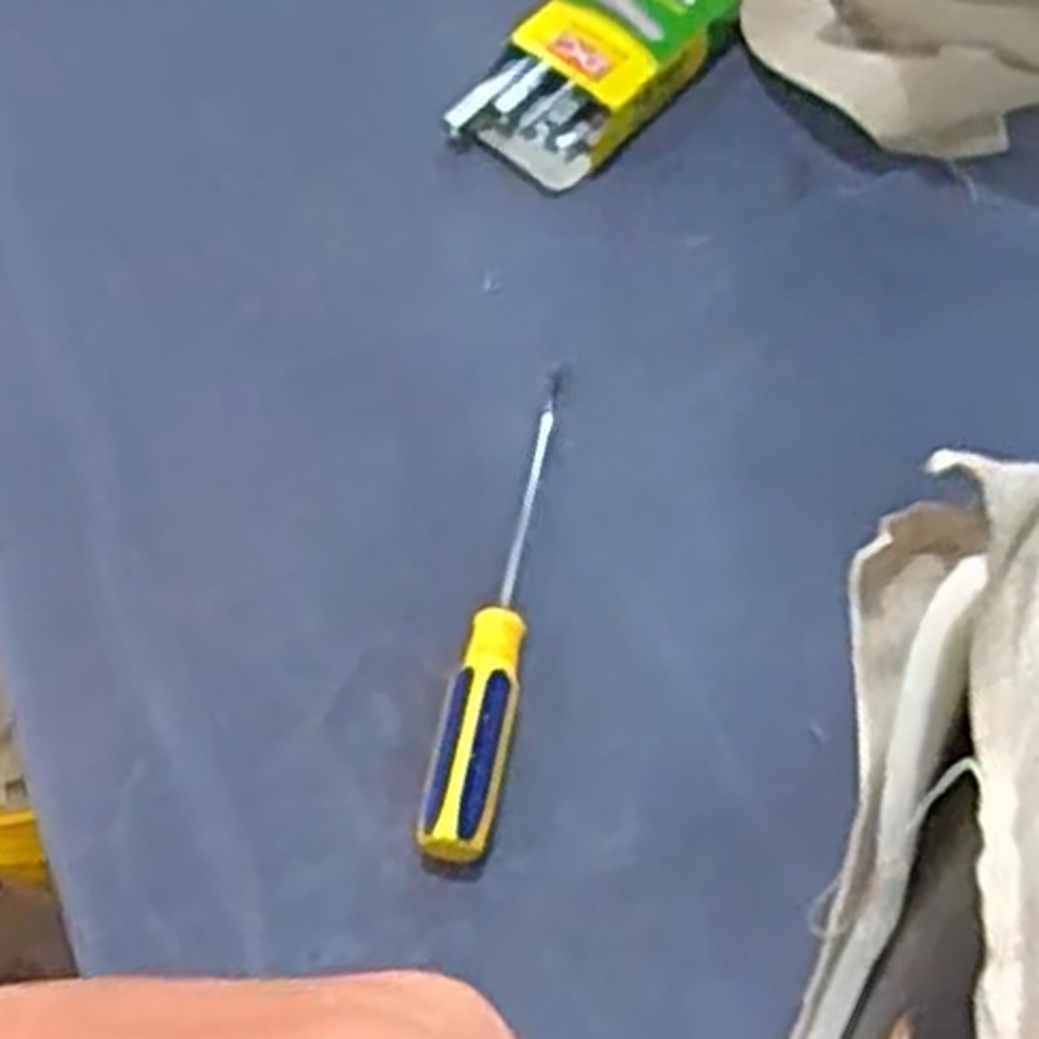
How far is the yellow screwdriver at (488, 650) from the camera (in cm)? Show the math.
Opposite edges: (559, 373), (445, 869)
True size parallel to the image plane ≈ 22.0 cm
Apparent size = √((559 - 445)² + (869 - 373)²) = 509 px
Focal length ≈ 1670 px
Distance = focal length · true size / apparent size = 1670 · 22.0 / 509 = 72.2 cm
